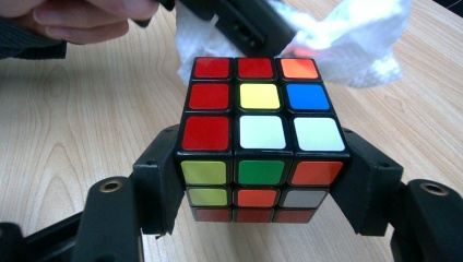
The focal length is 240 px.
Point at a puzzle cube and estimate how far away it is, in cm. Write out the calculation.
Pixel: (260, 135)
Endpoints: (178, 139), (344, 140)
Span in the image = sqrt((344 - 178)**2 + (140 - 139)**2) = 166 px
Actual span ~ 4.8 cm
Depth = focal length * actual span / span in the image = 240 * 4.8 / 166 = 6.9 cm
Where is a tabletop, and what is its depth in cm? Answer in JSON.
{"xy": [67, 135], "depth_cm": 18.5}
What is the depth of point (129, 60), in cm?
23.8
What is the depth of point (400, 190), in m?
0.062
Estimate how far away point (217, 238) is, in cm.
14.5
